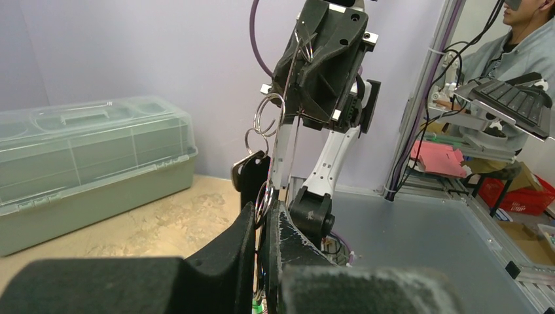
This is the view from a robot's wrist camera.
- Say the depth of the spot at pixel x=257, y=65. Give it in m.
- Around 0.721 m.
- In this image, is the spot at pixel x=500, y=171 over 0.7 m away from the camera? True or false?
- true
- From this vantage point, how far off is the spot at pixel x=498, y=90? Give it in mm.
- About 590 mm.
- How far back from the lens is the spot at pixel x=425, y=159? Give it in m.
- Roughly 0.988 m from the viewpoint.
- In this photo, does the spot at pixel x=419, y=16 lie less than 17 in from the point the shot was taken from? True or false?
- false
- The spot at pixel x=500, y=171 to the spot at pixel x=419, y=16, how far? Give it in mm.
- About 1229 mm apart.
